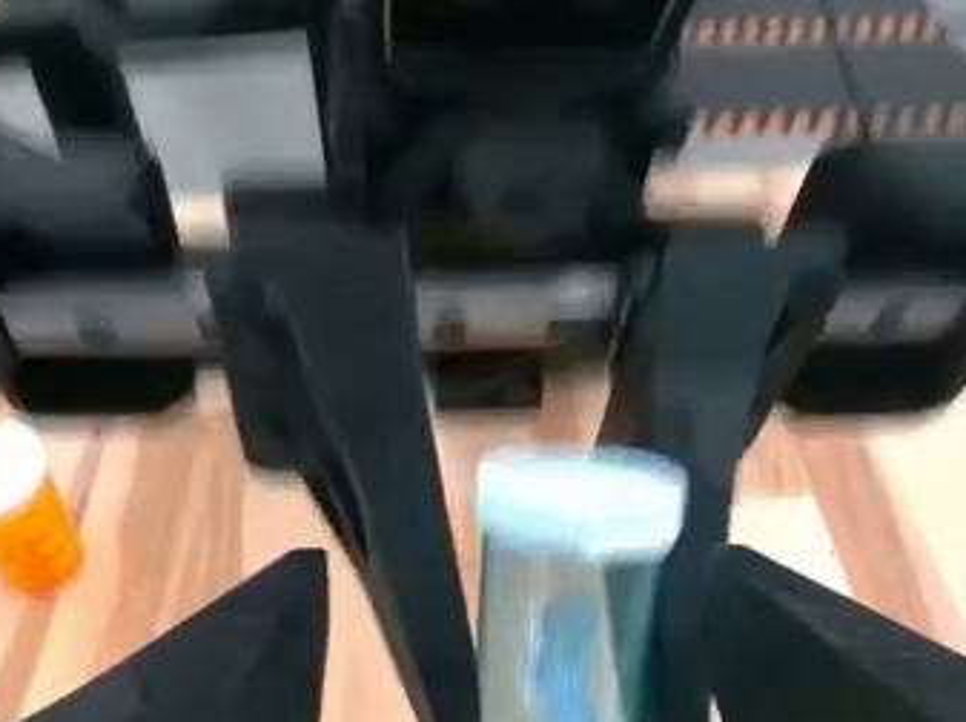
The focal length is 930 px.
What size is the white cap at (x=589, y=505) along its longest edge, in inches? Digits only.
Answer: 1.0
